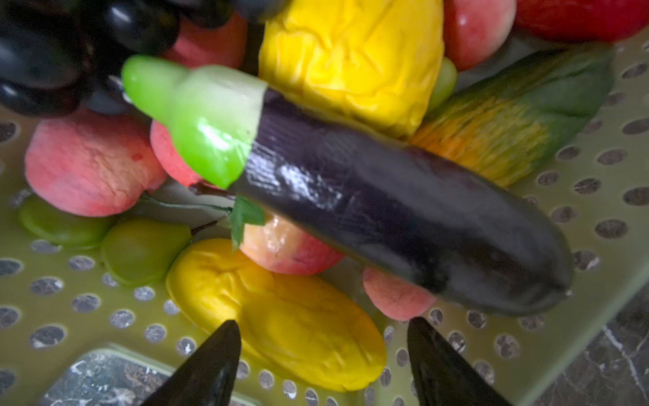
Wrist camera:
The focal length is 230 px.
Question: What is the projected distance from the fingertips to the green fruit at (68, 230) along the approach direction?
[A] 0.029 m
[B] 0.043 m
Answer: A

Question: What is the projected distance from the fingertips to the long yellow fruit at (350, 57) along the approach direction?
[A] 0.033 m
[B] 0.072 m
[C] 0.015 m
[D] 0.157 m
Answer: C

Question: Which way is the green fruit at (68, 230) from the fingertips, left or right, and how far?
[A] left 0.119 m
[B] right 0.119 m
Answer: A

